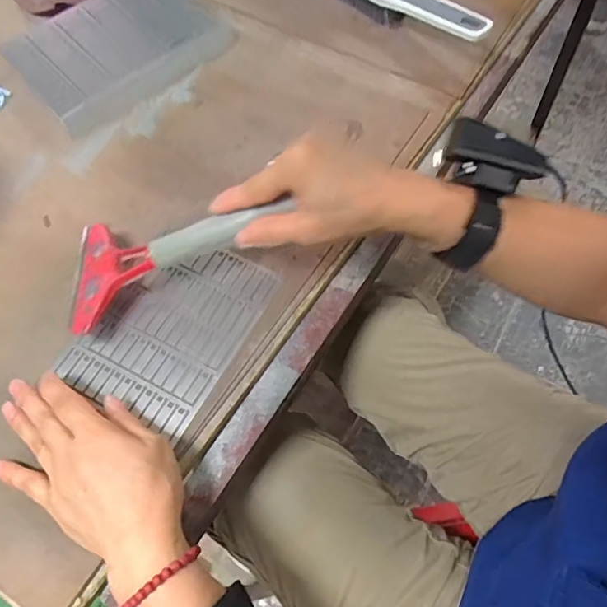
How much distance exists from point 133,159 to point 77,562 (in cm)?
35.0

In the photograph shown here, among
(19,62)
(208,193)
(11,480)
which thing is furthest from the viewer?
(19,62)

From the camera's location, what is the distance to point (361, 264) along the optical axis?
459 mm

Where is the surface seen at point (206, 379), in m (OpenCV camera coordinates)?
(-0.074, 0.061, 0.402)

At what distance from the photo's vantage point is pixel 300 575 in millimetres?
415

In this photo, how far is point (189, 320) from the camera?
0.43 metres

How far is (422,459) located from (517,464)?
10.3 centimetres

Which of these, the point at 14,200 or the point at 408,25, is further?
the point at 408,25

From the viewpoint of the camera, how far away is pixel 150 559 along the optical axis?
30.2cm

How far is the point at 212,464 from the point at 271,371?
3.35 inches

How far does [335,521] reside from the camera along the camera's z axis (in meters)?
0.42

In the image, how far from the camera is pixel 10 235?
1.583 feet

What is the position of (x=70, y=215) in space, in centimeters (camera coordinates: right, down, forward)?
(-20.6, -7.5, 48.8)

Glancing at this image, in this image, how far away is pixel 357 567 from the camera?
0.41 m

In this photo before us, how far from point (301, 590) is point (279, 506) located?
0.242 ft

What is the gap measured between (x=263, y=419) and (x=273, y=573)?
144 mm

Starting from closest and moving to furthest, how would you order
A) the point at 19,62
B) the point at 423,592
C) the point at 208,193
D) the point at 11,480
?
the point at 11,480 < the point at 423,592 < the point at 208,193 < the point at 19,62

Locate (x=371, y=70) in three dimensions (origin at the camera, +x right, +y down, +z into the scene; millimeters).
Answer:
(71, -236, 556)

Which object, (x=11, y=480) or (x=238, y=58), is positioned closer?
(x=11, y=480)

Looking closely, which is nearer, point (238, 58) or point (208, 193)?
point (208, 193)

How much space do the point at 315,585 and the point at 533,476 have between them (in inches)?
8.68

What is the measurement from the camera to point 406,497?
3.487 ft

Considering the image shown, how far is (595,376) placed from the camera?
113.5cm
